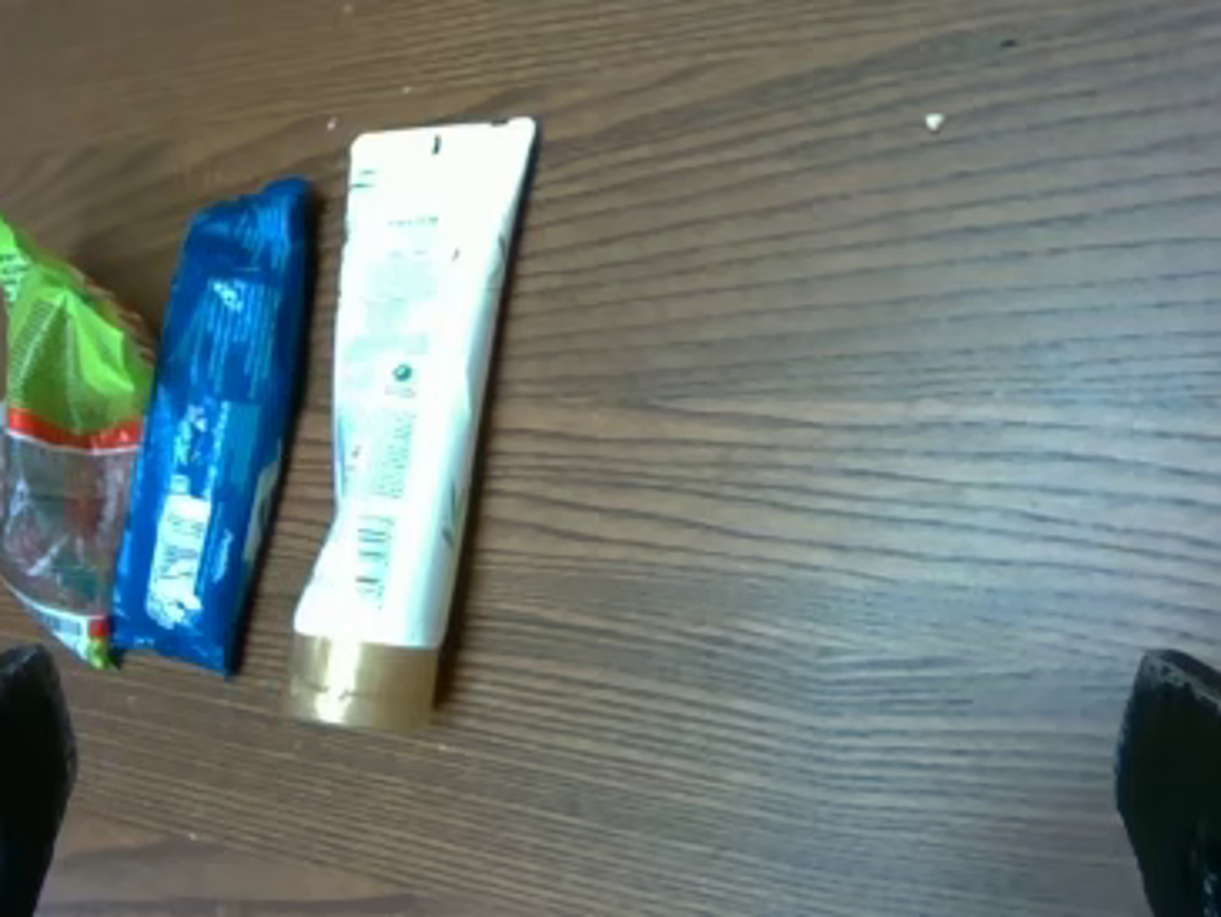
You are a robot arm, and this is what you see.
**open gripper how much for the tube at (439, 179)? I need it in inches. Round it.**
about 2 inches

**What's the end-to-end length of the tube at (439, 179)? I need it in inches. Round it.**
about 8 inches

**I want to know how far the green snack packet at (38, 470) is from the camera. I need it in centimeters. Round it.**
about 40 centimeters

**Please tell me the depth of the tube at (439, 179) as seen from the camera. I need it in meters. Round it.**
about 0.40 meters

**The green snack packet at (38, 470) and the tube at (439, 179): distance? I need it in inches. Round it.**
about 7 inches

